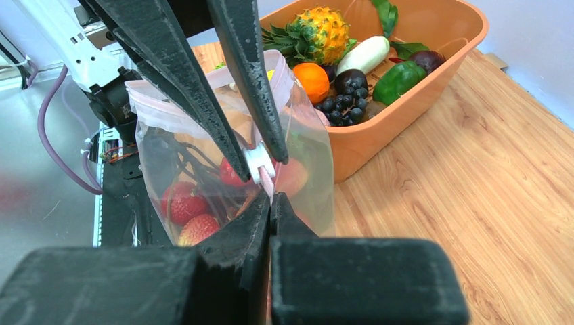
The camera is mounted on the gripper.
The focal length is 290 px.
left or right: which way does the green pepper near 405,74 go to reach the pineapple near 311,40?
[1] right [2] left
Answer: 2
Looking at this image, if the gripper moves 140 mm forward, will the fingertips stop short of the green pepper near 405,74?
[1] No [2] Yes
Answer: 2
